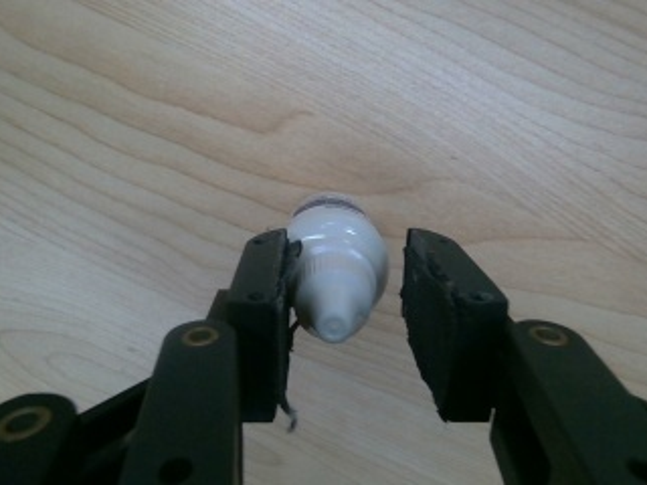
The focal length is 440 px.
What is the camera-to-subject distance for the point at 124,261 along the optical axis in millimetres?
163

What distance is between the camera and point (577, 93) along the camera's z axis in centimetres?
14.9

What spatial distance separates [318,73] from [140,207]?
0.260 ft

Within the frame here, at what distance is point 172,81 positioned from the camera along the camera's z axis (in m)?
0.149

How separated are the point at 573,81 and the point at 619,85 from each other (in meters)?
0.016

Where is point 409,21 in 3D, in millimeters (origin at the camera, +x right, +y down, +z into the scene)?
(28, -73, 144)

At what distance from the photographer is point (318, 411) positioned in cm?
17.7

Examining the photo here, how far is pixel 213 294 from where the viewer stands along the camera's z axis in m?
0.166

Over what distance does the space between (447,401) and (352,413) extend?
0.105m

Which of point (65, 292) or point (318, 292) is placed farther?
point (65, 292)

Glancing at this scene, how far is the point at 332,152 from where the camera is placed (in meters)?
0.154

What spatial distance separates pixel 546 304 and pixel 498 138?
2.55 inches

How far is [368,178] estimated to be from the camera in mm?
156

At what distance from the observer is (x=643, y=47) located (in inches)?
5.74

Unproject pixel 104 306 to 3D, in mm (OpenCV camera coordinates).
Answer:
(-85, 25, 167)

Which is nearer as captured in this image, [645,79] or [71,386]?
[645,79]

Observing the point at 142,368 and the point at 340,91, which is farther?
the point at 142,368
